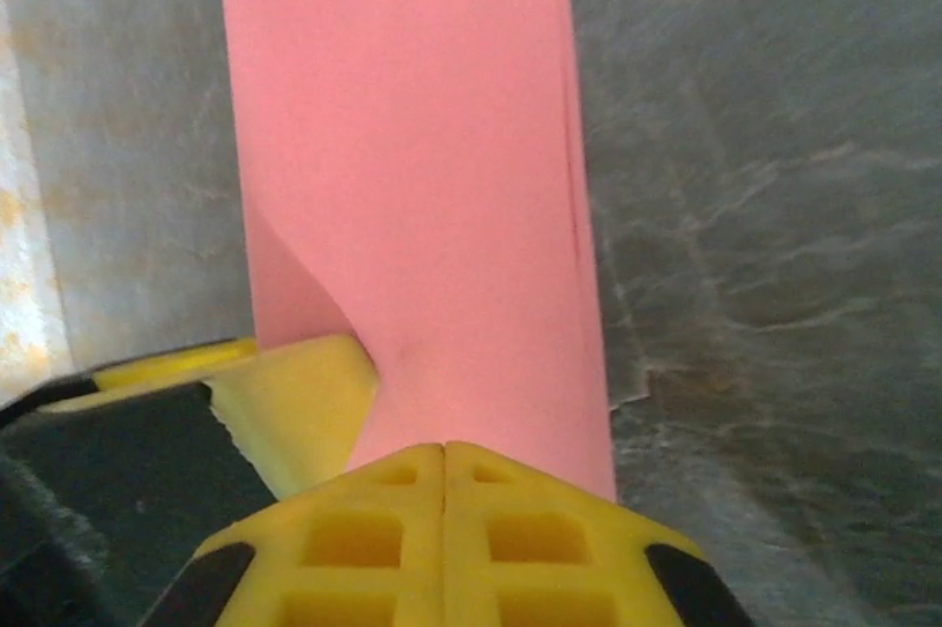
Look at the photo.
Is the pink paper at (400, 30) sitting left or right of the fingertips?
1) right 2) left
-> 2) left
Teleop question: on the wrist feed, do I drive up or down to aim at the pink paper?
1) down 2) up
-> 2) up
